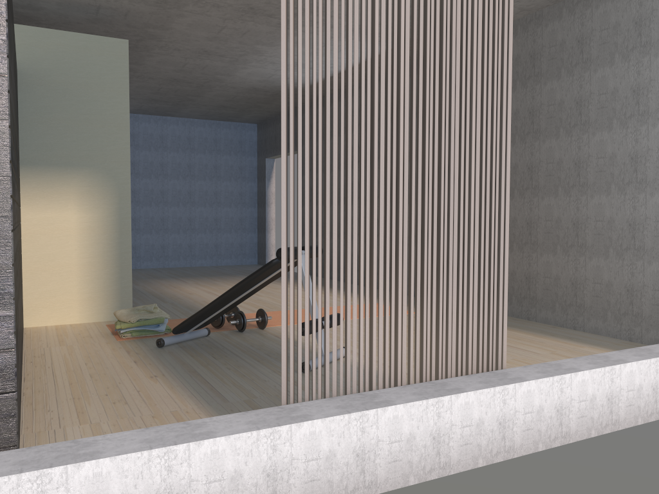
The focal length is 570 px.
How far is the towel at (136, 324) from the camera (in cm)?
456.7
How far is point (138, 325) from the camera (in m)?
4.549
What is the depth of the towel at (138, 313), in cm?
459.0
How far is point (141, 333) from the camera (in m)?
4.591
